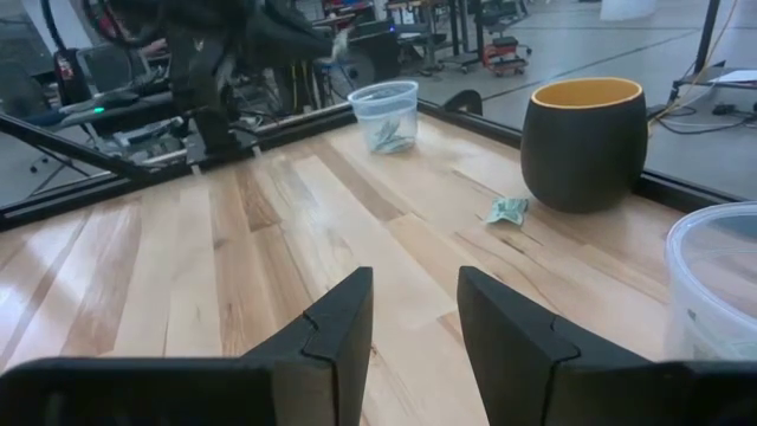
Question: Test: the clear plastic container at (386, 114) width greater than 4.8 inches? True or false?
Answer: false

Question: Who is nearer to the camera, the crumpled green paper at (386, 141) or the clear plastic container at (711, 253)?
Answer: The clear plastic container, I think.

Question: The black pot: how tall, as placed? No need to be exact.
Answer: Its top is 4 inches up.

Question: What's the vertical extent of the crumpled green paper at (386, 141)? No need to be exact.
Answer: I'd say 2 inches.

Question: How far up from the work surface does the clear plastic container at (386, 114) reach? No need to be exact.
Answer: It's 3 inches tall.

